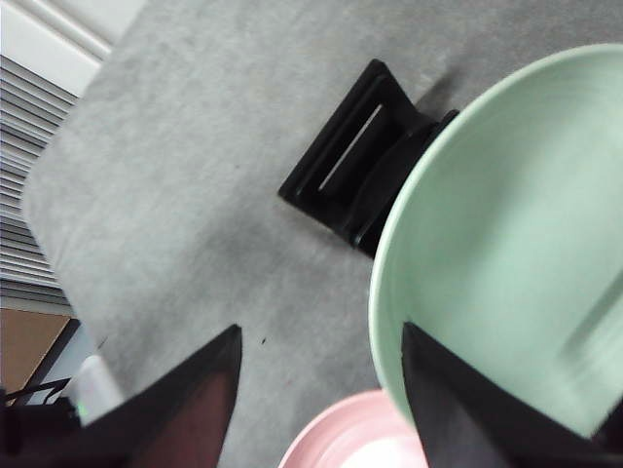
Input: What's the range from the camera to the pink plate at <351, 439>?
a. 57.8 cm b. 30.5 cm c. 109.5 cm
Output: b
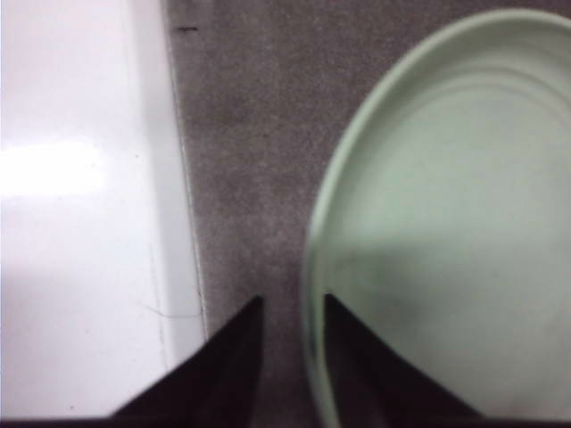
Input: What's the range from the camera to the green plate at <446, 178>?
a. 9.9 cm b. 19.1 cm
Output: b
